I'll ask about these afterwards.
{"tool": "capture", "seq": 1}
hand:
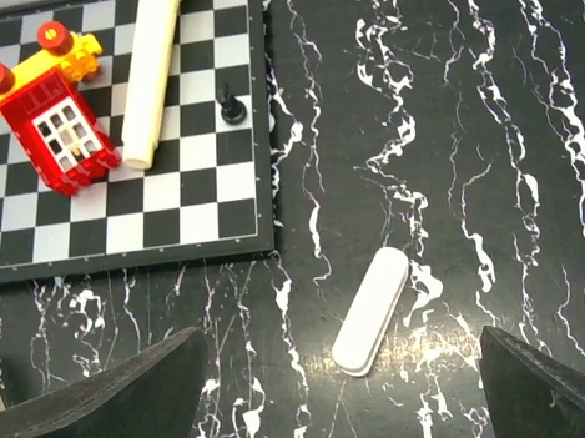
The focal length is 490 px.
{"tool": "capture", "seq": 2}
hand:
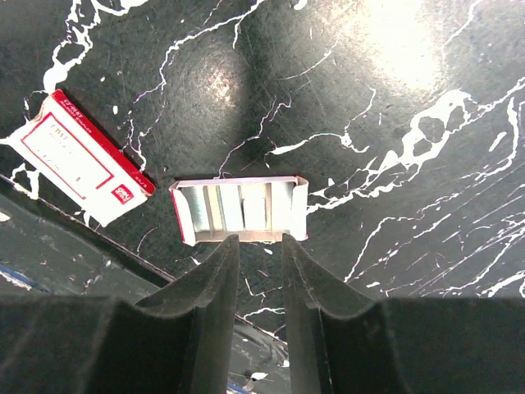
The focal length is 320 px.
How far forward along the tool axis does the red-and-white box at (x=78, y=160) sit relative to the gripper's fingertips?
43 millimetres forward.

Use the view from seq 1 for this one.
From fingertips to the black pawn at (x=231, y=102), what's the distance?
361 millimetres from the fingertips.

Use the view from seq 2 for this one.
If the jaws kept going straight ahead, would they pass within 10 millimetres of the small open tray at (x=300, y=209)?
No

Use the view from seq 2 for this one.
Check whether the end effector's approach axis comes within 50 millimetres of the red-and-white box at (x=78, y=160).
No

